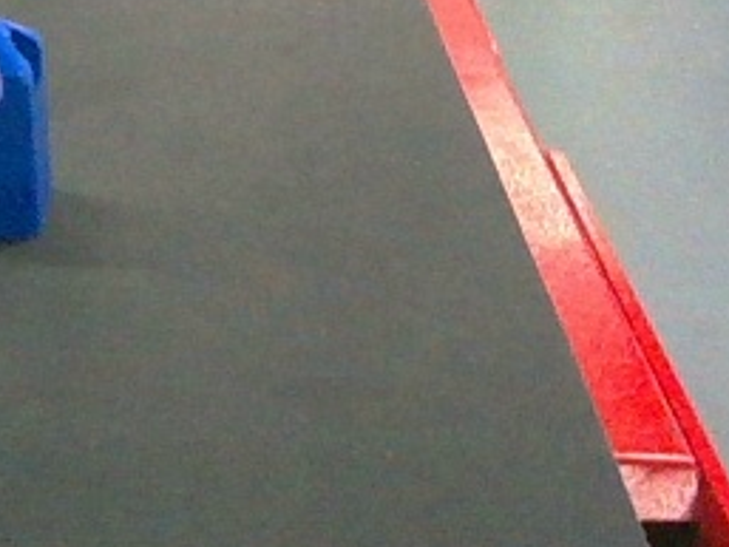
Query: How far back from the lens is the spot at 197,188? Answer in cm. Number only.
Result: 54.7
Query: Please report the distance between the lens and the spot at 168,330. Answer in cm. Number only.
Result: 45.3
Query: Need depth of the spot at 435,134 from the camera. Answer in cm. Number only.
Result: 62.0
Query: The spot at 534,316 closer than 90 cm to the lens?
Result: yes
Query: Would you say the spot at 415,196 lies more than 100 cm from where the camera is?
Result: no
